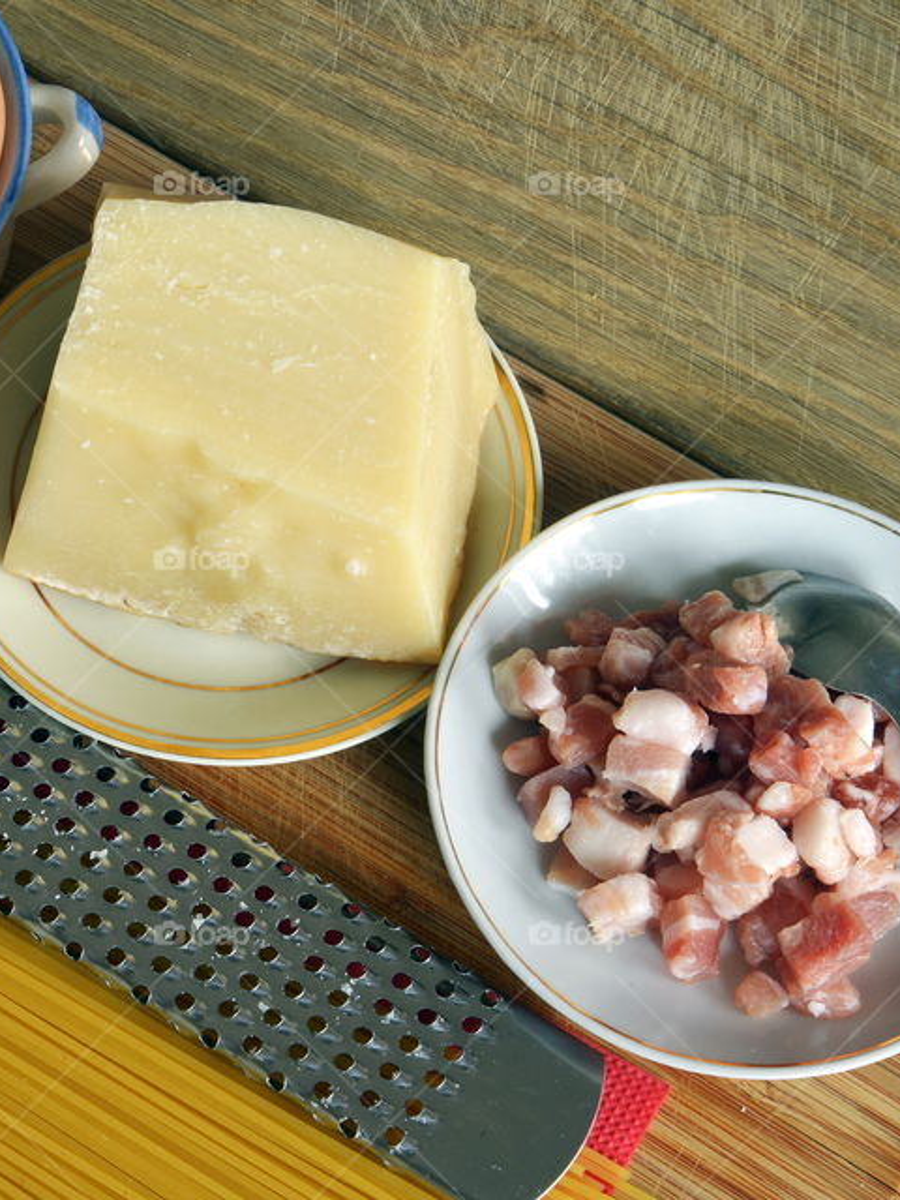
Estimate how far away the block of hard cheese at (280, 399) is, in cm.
55.8
